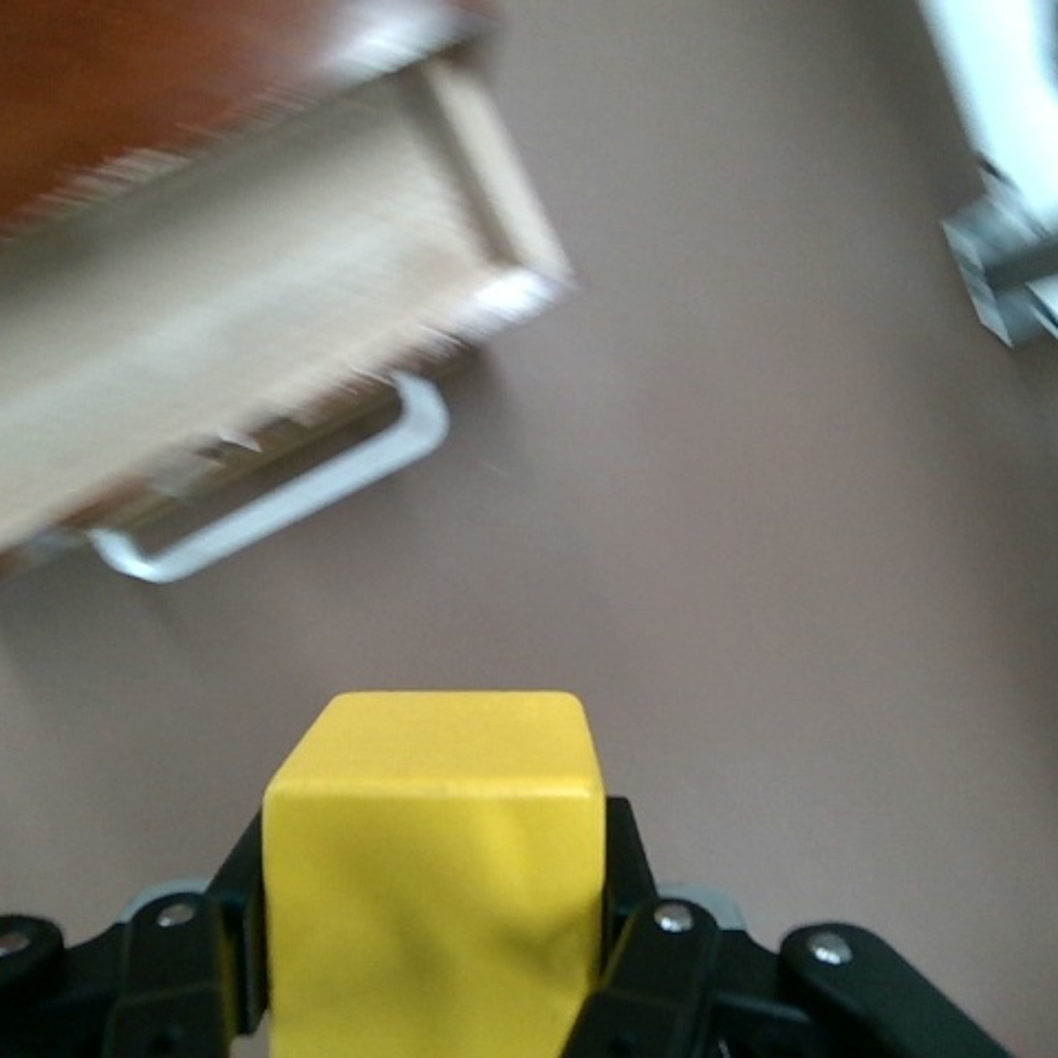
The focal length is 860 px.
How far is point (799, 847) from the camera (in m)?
0.614
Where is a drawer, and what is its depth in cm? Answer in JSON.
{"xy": [7, 406], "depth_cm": 41.3}
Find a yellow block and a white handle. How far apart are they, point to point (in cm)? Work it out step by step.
Yellow block: pixel (433, 821), depth ~ 13.1 cm
White handle: pixel (424, 424), depth ~ 55.8 cm
Gap across the image ~ 12.3 cm
Depth gap = 55.8 - 13.1 = 42.7 cm
Straight-line distance = sqrt(gap across the image**2 + depth gap**2) = sqrt(12.3**2 + 42.7**2) = 44.4 cm
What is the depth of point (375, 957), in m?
0.131
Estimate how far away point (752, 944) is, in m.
0.115
